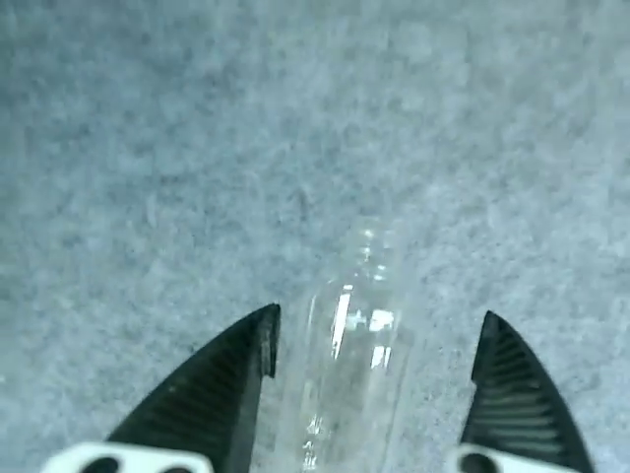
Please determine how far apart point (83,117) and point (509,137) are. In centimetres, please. 13.9 centimetres
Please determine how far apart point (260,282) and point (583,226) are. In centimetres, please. 11.6 centimetres
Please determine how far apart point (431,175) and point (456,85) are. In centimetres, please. 3.0 centimetres
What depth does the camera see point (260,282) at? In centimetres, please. 15.9 centimetres
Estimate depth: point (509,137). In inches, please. 5.9 inches
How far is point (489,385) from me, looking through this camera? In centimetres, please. 9.6 centimetres
